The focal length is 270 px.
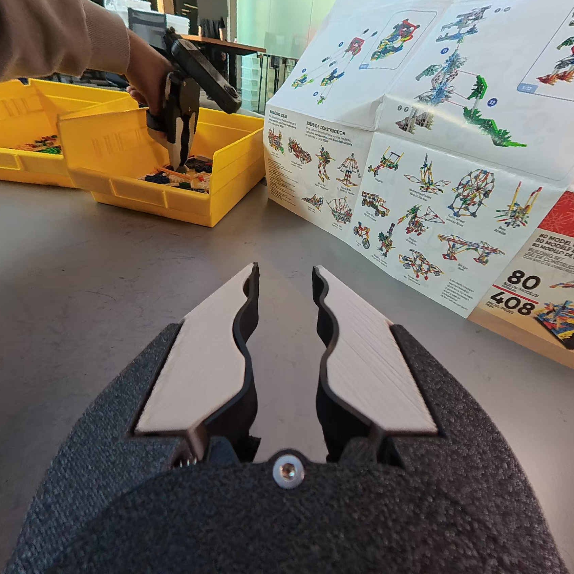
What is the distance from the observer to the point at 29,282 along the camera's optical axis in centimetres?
26.8

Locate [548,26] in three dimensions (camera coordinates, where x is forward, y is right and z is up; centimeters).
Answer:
(23.0, 21.2, 21.0)

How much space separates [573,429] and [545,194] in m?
0.188

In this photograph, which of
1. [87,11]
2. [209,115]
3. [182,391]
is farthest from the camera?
[209,115]

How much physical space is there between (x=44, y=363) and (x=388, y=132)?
38.4 cm

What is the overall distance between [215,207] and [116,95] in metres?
0.436

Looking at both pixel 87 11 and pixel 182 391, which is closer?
pixel 182 391

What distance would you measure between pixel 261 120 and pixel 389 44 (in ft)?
0.931

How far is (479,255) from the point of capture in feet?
0.888

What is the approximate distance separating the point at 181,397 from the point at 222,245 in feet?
1.018

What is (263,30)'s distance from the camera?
4.552 m

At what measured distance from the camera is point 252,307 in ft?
0.357

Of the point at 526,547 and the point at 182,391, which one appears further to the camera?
the point at 182,391

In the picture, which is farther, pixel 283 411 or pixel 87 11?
pixel 87 11

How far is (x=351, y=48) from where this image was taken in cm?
35.6

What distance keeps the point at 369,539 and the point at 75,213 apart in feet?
1.569

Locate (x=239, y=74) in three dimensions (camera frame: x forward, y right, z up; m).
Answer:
(5.030, -0.859, 3.770)

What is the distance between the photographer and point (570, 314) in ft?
0.806

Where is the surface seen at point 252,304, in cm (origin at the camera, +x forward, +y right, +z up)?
(10.6, -1.4, -0.7)

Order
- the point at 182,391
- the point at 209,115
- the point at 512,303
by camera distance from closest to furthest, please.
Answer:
the point at 182,391 → the point at 512,303 → the point at 209,115

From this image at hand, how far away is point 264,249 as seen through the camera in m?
0.366

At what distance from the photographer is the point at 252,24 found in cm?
464.5

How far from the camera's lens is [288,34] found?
428.2 centimetres
